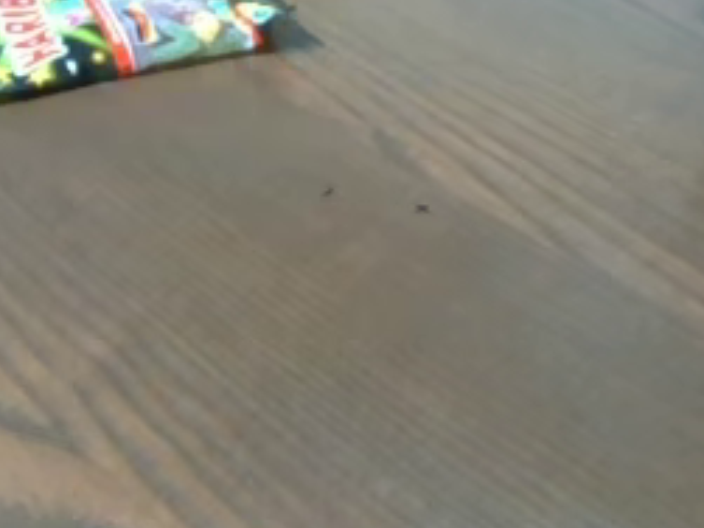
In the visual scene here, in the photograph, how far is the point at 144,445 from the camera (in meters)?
0.28

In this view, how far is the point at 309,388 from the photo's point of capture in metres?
0.30

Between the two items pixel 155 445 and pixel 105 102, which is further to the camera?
pixel 105 102

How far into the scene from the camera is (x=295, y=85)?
431 mm

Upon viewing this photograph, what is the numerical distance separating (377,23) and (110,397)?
10.46 inches

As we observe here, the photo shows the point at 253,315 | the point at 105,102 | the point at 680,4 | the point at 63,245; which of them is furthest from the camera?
the point at 680,4

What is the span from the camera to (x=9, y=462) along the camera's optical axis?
0.896 feet

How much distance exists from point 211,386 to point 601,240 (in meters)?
0.17

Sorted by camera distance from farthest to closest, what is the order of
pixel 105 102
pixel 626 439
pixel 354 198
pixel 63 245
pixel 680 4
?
pixel 680 4 > pixel 105 102 > pixel 354 198 > pixel 63 245 > pixel 626 439

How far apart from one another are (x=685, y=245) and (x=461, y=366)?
120mm

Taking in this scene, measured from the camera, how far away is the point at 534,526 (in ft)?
0.86

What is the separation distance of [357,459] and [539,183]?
0.16m

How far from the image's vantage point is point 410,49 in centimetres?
46.2

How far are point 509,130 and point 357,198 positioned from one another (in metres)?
0.09

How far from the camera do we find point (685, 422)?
29.3 centimetres

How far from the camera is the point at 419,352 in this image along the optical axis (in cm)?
31.2

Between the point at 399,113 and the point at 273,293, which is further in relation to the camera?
the point at 399,113

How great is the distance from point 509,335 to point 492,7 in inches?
9.72

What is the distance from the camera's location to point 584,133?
1.364 feet

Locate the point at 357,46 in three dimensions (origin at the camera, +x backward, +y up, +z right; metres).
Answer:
(-0.460, 0.108, 0.004)

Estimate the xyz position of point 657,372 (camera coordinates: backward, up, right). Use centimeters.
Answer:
(-31.0, -3.8, 10.7)

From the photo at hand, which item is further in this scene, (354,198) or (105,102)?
(105,102)

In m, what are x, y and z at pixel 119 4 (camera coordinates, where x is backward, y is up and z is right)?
(-0.444, 0.122, -0.109)
